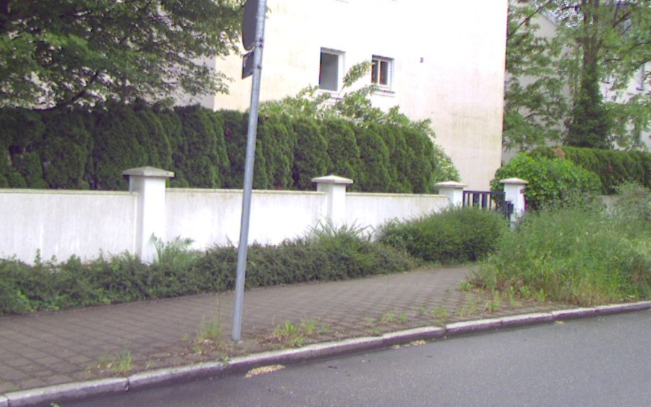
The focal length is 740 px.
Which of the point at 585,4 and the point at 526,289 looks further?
the point at 585,4

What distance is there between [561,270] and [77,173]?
620 centimetres

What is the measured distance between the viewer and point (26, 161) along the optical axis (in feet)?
28.1

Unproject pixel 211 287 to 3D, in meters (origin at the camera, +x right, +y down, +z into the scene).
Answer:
(-1.44, 1.01, 9.23)

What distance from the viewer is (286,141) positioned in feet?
40.1

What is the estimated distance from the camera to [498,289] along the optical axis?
32.0ft

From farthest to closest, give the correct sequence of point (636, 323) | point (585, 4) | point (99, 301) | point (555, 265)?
point (585, 4)
point (555, 265)
point (636, 323)
point (99, 301)

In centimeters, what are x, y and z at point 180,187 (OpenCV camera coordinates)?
(-198, -21, 995)

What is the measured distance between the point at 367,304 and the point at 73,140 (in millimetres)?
4033

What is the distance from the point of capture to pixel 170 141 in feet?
33.2

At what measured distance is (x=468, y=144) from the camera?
2414cm

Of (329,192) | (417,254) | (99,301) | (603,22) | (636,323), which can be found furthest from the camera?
(603,22)

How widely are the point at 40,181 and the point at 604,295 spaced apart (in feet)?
23.4

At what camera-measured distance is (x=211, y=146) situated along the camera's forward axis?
10934 mm

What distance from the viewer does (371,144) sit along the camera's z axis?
13.8 metres

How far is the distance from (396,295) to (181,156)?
3.63 m

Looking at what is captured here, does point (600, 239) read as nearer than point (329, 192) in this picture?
Yes

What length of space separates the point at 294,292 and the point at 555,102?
100ft

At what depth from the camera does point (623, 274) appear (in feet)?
34.9

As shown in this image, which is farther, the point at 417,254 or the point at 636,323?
the point at 417,254

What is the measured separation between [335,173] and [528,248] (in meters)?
3.81

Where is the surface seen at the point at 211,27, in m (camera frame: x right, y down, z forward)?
(-1.38, -2.06, 8.87)

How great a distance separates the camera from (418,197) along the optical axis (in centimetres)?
1462
